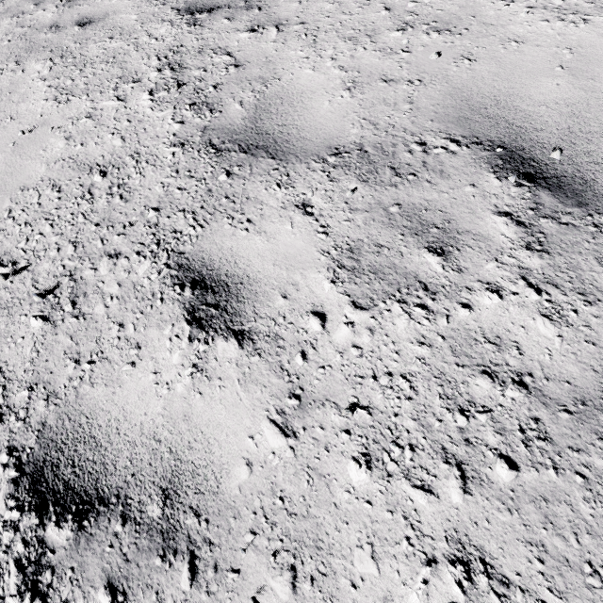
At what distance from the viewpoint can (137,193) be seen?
2.05 m

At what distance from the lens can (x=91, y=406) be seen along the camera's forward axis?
1461 mm

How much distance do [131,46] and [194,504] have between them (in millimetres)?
3866

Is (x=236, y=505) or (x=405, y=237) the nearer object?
(x=236, y=505)

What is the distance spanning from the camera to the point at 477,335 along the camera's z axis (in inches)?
53.6

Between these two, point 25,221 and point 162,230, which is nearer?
point 162,230

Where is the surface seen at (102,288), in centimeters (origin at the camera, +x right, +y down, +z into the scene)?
(-116, -7, 175)

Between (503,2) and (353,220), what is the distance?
2.40 metres

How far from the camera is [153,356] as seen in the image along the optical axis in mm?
1530

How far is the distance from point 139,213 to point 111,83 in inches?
65.2

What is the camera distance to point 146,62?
8.98ft

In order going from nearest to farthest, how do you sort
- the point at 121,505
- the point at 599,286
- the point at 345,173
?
the point at 121,505 → the point at 599,286 → the point at 345,173

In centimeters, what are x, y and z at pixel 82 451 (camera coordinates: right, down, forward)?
(-100, 69, 138)

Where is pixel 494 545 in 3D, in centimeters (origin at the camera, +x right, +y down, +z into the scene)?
(68, 86, 106)

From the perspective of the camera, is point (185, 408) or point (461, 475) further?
point (185, 408)

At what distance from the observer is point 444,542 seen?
1.08 m

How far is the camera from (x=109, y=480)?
4.31 ft

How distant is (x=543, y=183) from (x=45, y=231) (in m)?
3.05

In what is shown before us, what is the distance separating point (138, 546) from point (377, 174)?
2158 millimetres

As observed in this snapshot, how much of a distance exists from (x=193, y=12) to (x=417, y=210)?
3269 millimetres

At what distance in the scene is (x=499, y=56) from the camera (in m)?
2.12

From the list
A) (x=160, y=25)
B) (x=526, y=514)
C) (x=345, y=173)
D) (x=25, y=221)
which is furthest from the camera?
(x=160, y=25)

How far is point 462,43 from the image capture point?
2.23m
